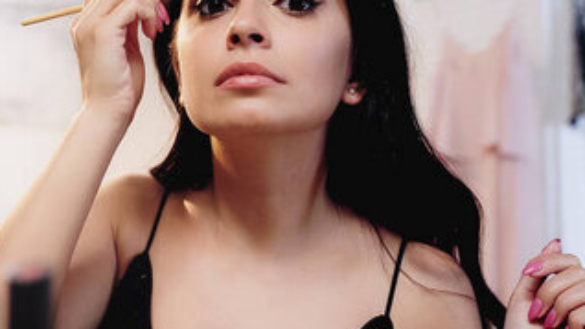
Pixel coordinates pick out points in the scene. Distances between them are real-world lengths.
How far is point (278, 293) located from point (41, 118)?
9.96 ft

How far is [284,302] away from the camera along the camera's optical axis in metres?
1.20

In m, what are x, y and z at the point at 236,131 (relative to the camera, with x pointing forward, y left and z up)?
(1.09, 0.07, 0.04)

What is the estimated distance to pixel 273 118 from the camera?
42.7 inches

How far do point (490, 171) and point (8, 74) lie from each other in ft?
6.90

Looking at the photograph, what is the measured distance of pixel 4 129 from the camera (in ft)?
13.0

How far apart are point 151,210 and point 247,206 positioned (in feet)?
0.45

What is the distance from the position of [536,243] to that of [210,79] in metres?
2.25

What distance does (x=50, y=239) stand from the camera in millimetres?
992

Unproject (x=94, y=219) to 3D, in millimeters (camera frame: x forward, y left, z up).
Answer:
(1238, 266, -74)

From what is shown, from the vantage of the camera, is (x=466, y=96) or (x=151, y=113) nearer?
(x=466, y=96)

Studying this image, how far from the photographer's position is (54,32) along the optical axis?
4.07 metres

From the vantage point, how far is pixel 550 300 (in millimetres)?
1046

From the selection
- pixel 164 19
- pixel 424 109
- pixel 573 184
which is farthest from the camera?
pixel 424 109

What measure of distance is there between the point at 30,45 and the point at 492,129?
2.04 meters

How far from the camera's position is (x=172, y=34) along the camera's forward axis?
1360mm

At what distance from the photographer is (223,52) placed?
3.57 feet

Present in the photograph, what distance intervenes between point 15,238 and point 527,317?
0.57 metres

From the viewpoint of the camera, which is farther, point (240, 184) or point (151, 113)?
point (151, 113)

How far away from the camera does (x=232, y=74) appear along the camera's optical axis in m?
1.08

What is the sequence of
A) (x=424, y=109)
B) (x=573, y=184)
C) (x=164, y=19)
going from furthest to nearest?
(x=424, y=109)
(x=573, y=184)
(x=164, y=19)

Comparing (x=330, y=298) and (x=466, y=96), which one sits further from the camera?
(x=466, y=96)

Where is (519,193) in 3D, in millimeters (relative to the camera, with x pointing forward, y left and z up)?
(3149, -741, -98)
